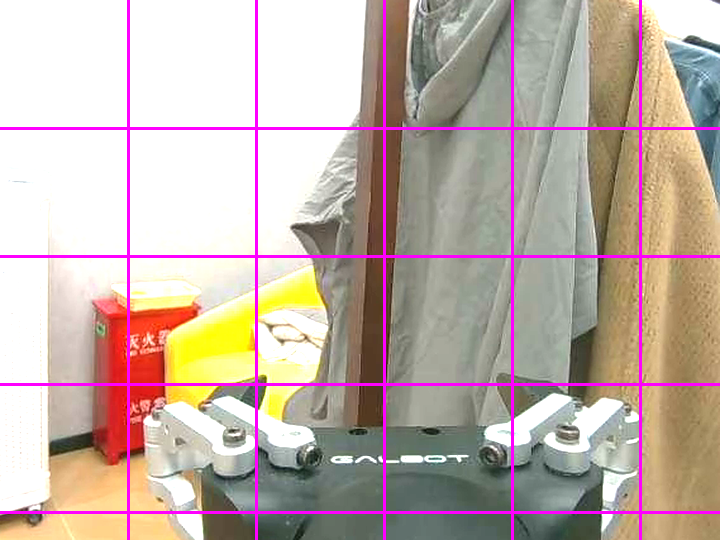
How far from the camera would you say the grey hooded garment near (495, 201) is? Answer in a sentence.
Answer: The grey hooded garment near (495, 201) is at a depth of 0.46 m.
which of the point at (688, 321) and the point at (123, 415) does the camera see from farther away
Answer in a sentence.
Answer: Of the point at (688, 321) and the point at (123, 415), the more distant from the viewpoint is the point at (123, 415).
